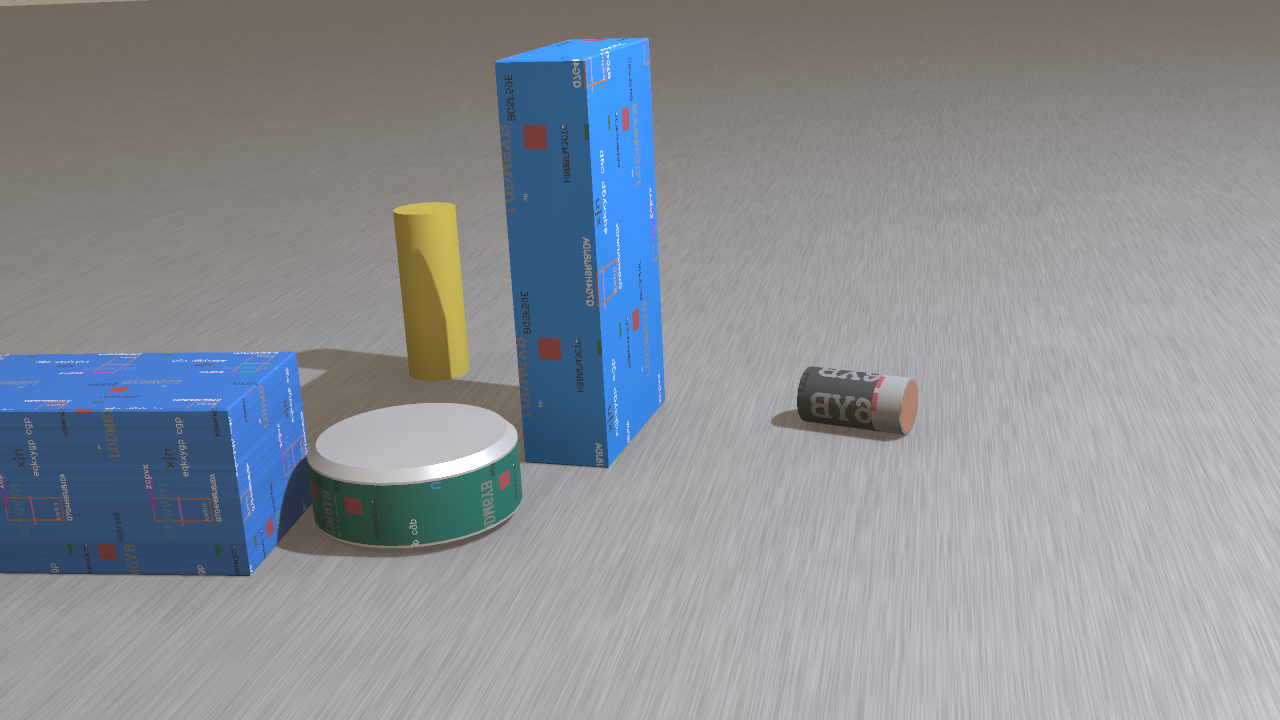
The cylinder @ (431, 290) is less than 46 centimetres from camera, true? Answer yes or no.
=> No
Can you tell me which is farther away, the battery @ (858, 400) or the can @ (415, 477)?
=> The battery.
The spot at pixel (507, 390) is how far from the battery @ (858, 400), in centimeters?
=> About 19.2 centimetres, straight-line.
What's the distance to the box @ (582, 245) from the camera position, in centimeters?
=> 60.6 centimetres, roughly.
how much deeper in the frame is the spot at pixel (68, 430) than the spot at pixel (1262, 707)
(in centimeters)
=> By about 11.0 centimetres.
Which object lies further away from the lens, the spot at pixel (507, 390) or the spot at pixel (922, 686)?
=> Looks like the spot at pixel (507, 390).
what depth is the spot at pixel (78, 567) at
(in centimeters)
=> 55.4 centimetres from the camera.
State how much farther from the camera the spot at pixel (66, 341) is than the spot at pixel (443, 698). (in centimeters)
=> It's 42.4 centimetres deeper.
